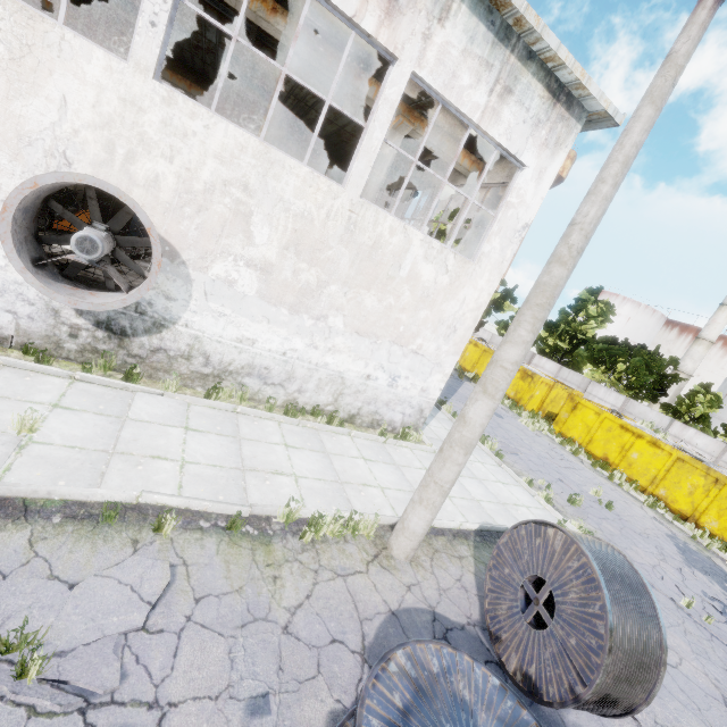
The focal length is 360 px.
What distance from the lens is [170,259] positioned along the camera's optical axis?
7.18 meters

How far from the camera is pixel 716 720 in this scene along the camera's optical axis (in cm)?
578

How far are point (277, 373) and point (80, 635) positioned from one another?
6.05 m

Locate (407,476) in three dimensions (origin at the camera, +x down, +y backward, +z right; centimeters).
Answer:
(276, -888, 107)

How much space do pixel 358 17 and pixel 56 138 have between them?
5.69 m

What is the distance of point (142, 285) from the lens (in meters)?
6.61

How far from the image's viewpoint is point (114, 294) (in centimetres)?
702

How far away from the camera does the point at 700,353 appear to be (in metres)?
46.8

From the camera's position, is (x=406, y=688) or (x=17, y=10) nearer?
(x=406, y=688)

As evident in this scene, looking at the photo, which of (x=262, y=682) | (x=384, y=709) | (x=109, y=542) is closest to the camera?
(x=384, y=709)

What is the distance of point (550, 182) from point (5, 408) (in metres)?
12.3

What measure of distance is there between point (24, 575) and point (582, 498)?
13637mm

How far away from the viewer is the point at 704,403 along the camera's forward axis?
3067 cm

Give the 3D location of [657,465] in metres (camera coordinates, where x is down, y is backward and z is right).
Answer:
(4.86, -17.39, 14.05)

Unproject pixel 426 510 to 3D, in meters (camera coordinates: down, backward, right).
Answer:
(2.36, -5.82, 1.01)

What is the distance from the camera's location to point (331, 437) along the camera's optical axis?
9.03 metres

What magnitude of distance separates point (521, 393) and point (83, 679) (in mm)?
25371

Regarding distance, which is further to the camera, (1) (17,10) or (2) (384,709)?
(1) (17,10)

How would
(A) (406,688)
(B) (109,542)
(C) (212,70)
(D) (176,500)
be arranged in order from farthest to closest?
(C) (212,70) → (D) (176,500) → (B) (109,542) → (A) (406,688)

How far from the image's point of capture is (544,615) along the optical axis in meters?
4.70

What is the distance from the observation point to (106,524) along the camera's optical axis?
4.43 meters

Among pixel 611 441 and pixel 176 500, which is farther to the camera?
pixel 611 441

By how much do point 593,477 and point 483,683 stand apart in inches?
624
